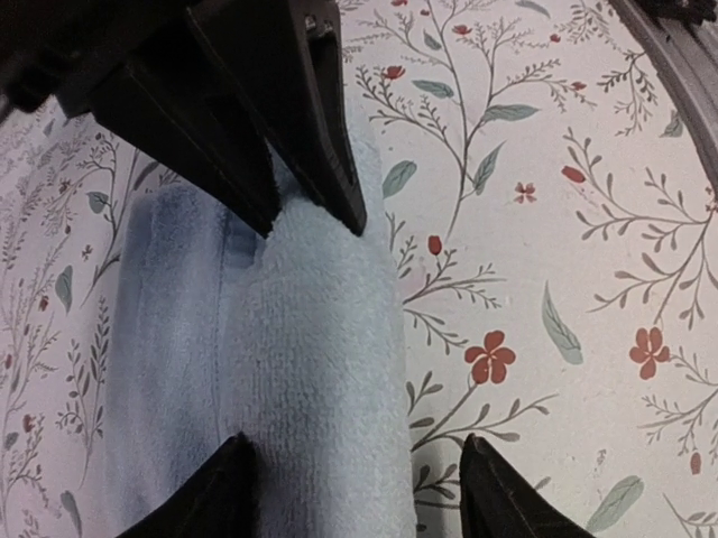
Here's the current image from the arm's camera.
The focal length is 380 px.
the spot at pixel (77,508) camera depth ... 0.131 m.
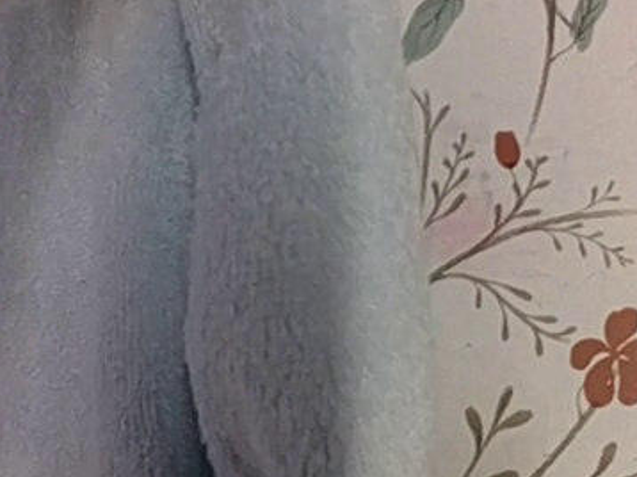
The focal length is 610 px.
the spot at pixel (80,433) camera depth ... 0.118 m.
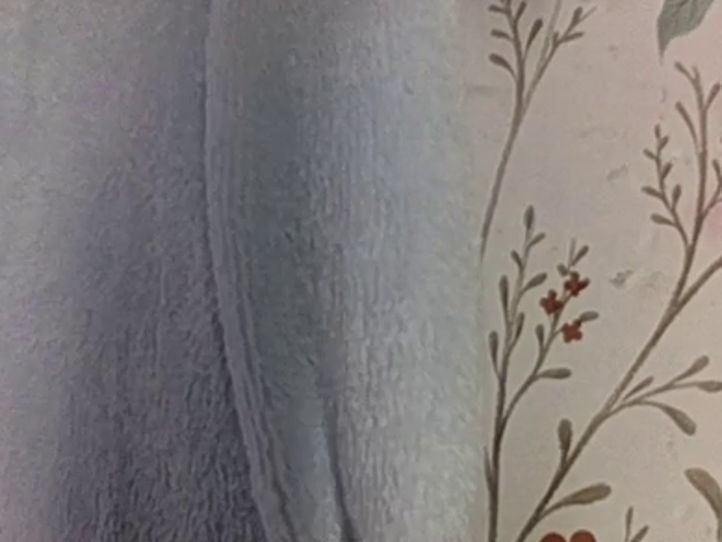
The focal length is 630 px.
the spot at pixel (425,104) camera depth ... 0.118 m.
